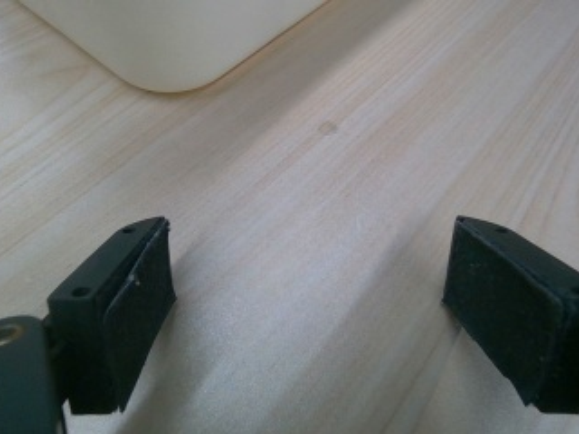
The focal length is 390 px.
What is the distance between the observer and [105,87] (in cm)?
13.9

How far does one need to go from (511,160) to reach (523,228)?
0.085 ft

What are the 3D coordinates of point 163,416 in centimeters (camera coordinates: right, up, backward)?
(-2.9, -4.6, -9.0)

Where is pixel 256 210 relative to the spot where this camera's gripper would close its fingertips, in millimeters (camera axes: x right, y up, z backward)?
(-14, 9, -3)

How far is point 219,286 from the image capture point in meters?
0.105

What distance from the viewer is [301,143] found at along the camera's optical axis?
0.131 metres

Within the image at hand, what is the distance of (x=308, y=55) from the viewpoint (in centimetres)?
15.2

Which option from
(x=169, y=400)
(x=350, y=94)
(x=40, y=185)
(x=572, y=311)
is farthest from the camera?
(x=350, y=94)

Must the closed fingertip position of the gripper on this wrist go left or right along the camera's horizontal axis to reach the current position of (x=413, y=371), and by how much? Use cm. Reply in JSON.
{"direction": "right", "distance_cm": 2.6}

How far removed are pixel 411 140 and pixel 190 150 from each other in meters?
0.073

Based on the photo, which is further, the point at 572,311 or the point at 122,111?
the point at 122,111

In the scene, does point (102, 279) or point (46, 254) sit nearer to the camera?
point (102, 279)

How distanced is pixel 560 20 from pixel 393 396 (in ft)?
0.563

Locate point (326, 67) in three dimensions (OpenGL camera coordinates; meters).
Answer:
(0.014, 0.056, -0.149)

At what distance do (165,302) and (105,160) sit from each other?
5.8 centimetres

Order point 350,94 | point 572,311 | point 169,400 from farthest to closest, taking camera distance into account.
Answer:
point 350,94 > point 169,400 > point 572,311

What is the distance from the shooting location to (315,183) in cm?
12.3

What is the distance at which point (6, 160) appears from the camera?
122mm

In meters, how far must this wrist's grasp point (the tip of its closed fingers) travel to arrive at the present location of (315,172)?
0.025

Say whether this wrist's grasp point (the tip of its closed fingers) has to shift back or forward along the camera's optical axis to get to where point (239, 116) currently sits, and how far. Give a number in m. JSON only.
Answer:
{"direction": "forward", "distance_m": 0.021}

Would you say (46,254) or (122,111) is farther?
(122,111)

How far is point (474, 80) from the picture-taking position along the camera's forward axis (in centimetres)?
14.9

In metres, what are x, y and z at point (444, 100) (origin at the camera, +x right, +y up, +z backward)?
(0.055, 0.042, -0.143)

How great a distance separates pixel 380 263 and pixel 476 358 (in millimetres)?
33

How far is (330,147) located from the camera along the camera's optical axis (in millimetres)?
130

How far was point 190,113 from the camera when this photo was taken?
0.135m

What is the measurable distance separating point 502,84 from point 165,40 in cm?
12.1
